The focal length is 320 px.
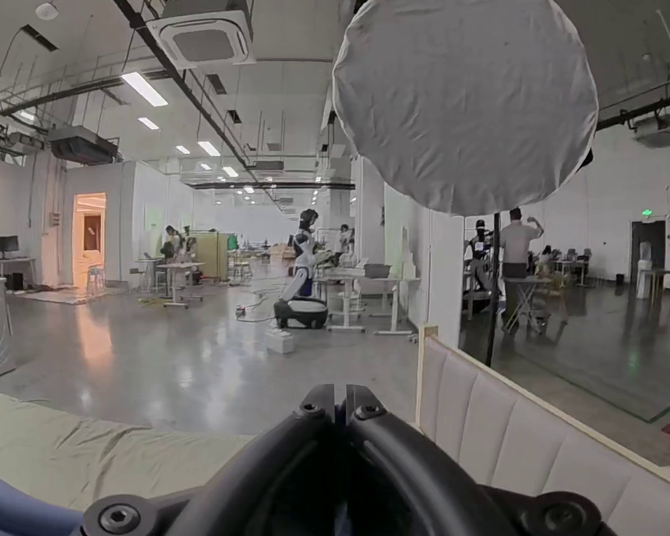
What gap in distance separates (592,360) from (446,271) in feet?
6.864

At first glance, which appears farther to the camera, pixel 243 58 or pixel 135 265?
pixel 135 265

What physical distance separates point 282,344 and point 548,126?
9.775 ft

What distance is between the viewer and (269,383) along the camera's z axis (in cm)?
247.8

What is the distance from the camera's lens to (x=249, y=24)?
2.599m

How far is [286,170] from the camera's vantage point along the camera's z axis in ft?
25.371

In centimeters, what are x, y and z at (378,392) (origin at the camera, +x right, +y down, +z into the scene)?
(33.8, 97.5, 233.9)

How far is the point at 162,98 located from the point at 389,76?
478.7cm

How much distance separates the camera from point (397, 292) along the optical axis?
426.3 centimetres

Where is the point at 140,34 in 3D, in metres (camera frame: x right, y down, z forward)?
(-2.300, -2.685, 2.516)

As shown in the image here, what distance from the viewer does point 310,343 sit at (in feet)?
11.684

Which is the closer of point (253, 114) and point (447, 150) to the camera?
point (447, 150)

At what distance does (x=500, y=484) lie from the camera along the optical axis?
546 mm

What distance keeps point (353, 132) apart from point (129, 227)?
6929 millimetres

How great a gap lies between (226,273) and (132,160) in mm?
3708

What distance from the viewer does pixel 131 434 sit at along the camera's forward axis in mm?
879

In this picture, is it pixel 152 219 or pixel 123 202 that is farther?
pixel 152 219

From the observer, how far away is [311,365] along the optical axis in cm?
291.8

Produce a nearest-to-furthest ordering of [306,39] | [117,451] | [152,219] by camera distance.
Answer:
[117,451] < [306,39] < [152,219]

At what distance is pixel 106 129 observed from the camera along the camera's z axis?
5764mm

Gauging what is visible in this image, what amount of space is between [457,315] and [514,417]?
85.00 inches

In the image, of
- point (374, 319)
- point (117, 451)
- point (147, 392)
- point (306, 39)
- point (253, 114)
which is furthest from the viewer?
point (253, 114)

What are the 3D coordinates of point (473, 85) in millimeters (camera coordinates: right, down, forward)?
(384, -504, 723)
